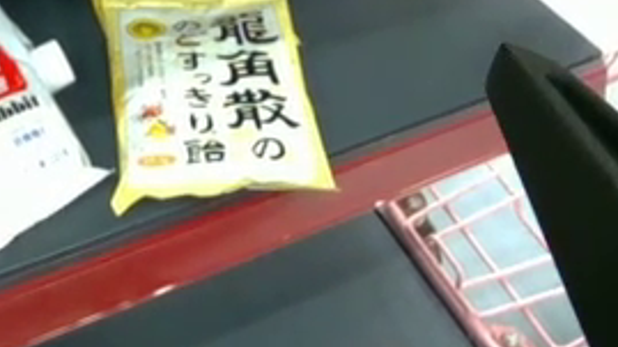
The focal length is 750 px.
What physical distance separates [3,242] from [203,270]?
0.121 m

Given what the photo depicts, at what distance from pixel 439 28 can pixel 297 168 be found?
0.197m

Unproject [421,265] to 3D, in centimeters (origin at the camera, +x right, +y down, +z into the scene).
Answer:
(11.9, 10.1, 90.2)

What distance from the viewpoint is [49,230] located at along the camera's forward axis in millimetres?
415

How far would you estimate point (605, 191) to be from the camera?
0.355ft

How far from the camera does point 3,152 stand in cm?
41.2

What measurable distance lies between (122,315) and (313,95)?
15.91 inches

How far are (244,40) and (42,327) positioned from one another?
0.745 ft

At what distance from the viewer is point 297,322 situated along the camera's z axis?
0.842 m

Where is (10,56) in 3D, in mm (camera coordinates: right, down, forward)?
(-182, -71, 436)

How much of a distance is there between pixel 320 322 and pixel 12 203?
0.494 meters

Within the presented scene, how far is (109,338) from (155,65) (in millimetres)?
409

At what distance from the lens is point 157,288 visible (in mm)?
449

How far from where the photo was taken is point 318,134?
0.475 metres

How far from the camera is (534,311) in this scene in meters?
1.007

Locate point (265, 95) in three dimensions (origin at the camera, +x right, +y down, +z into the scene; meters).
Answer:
(-0.028, -0.049, 0.479)

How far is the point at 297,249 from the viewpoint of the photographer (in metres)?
0.893

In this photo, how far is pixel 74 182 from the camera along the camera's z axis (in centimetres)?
42.7
